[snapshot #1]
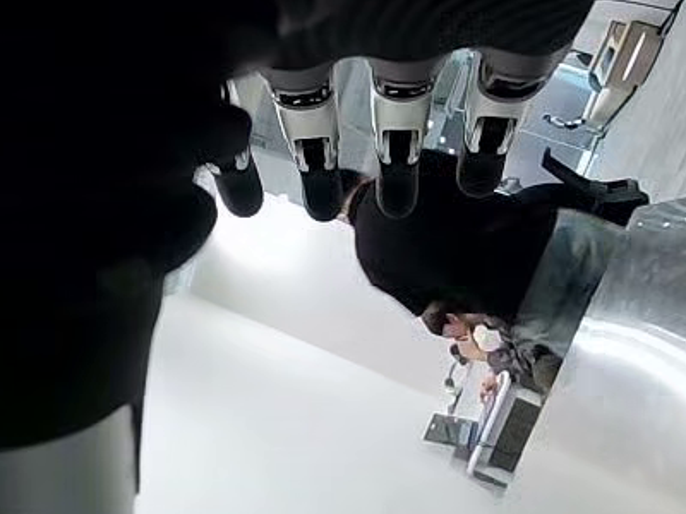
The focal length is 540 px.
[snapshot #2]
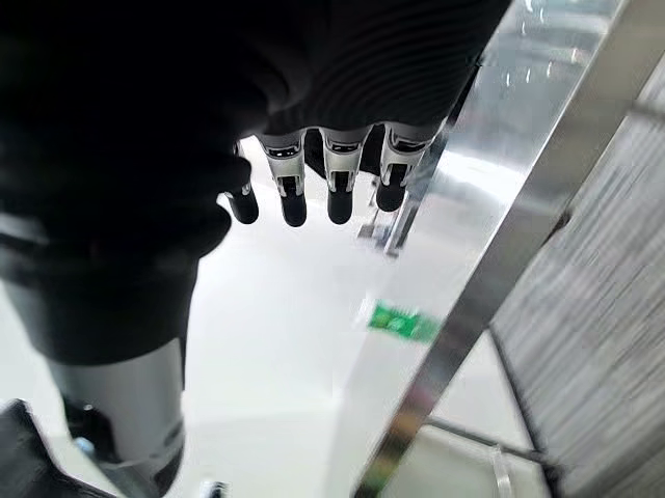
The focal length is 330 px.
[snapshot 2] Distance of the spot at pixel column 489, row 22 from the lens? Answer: 0.057 m.
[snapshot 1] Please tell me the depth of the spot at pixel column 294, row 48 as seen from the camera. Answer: 0.079 m.
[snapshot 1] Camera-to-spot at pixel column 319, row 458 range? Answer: 1.717 m.
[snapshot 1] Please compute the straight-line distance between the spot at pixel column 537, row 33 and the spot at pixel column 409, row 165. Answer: 0.094 m.
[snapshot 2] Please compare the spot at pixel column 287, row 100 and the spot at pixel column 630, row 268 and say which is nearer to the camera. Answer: The spot at pixel column 287, row 100.
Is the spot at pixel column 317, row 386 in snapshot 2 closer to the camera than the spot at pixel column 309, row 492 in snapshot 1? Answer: Yes.
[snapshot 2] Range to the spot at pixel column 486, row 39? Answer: 0.061 m.
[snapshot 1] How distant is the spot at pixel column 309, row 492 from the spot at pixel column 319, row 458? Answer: 0.175 m.
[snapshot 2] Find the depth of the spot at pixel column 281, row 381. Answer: 1.083 m.
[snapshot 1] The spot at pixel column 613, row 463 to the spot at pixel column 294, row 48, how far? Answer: 0.452 m.
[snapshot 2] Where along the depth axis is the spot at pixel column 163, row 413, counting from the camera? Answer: 0.069 m.
